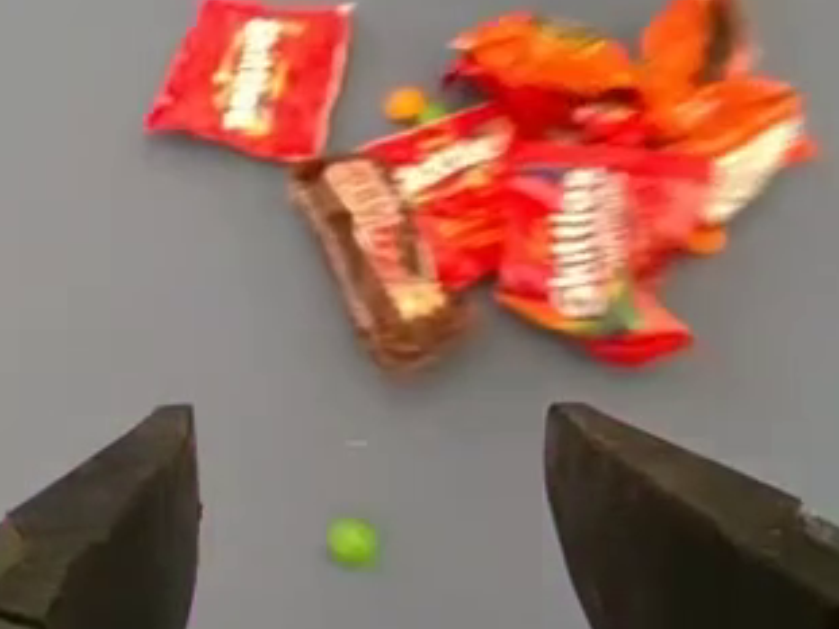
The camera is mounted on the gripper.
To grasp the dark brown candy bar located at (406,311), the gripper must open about 0.034 metres.
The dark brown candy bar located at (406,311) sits 0.301 metres from the camera.
